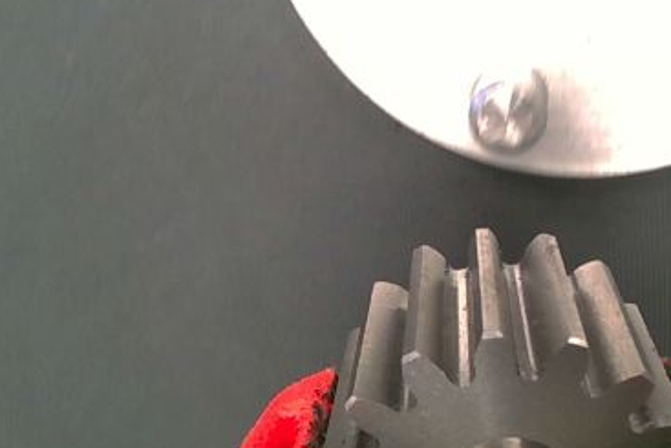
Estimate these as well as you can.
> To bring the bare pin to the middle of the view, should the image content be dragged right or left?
left
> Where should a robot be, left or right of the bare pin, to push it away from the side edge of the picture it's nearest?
right
